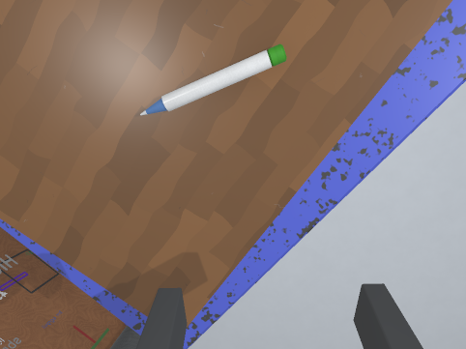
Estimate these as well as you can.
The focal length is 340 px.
Q1. Which is nearer to the fingertips of the gripper, the pen or the surface at (53, 78)?
A1. the pen

Q2. How much lateral travel brings the tool tip in line with the surface at (175, 147)? A rough figure will do.
A2. 51 mm left

Q3. Report the distance the surface at (175, 147) lies ahead of the fingertips along the gripper's heading. A rough figure will do.
A3. 106 mm

